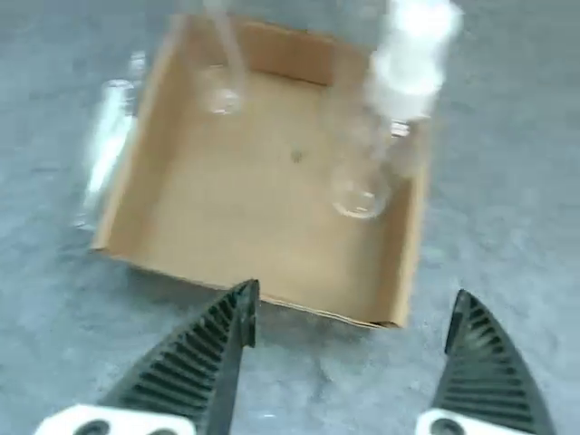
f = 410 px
How far into the scene is the surface at (x=453, y=70), counting from the camera? No need to be exact. Write numbers in words.
Twenty-eight centimetres
How far back from the lens is the surface at (x=499, y=382)? No need to be exact. Write numbers in words.
Nine centimetres
Does the surface at (x=243, y=150) appear deeper in the image than the surface at (x=288, y=304)?
Yes
Is the surface at (x=62, y=111) more distant from the camera than 38 centimetres?
No
How far off is the surface at (x=227, y=368) from whoever took this picture? No need to be exact. Write numbers in words.
Nine centimetres
